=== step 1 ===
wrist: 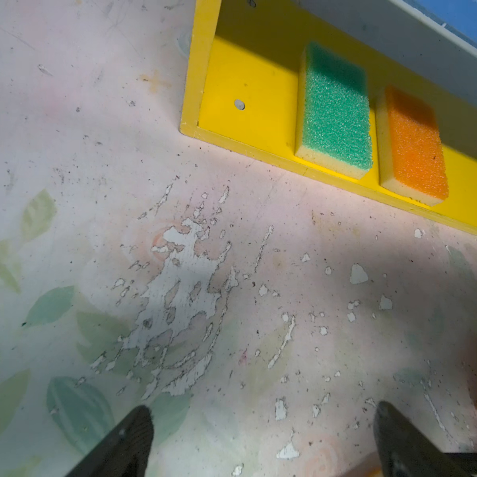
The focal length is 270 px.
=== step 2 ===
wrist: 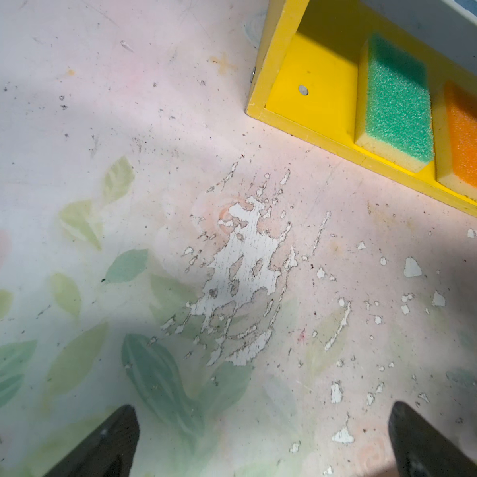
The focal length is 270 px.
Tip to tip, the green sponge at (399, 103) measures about 4.5 inches.
